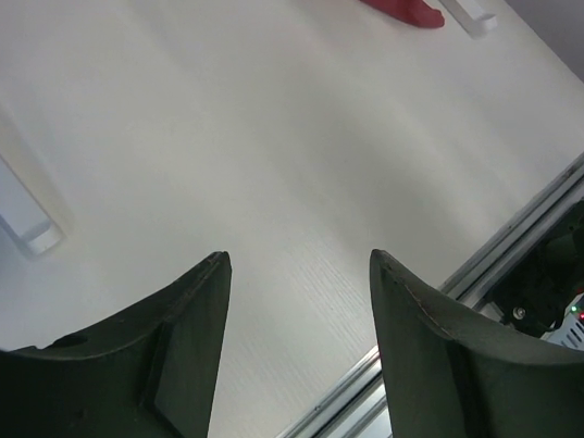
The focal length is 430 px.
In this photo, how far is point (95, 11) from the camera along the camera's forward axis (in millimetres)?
477

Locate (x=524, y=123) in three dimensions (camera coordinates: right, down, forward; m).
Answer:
(0.310, -0.128, 0.555)

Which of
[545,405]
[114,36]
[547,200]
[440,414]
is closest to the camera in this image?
[545,405]

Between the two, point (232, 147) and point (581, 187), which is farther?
point (581, 187)

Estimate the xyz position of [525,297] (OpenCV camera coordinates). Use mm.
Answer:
(256, 85, 461)

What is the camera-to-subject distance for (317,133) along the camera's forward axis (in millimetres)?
486

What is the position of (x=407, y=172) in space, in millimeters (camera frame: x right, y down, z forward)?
(135, -55, 496)

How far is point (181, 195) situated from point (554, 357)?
1.334ft

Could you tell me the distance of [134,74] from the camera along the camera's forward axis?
0.463 m

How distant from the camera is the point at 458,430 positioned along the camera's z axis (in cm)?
6.7

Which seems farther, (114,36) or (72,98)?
(114,36)

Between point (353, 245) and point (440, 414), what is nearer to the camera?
point (440, 414)

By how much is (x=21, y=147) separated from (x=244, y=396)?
0.324 m

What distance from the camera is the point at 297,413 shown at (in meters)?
0.395

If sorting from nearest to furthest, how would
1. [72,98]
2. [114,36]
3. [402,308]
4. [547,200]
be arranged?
[402,308]
[72,98]
[114,36]
[547,200]

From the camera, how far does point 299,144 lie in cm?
47.8

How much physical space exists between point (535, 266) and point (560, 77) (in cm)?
30.6

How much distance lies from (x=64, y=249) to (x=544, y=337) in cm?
49.8

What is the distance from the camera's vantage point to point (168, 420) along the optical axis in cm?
8.3

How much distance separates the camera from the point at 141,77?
18.27 inches

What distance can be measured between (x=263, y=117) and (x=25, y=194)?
9.77 inches

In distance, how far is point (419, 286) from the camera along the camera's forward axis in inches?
4.24

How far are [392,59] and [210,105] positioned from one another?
245 mm
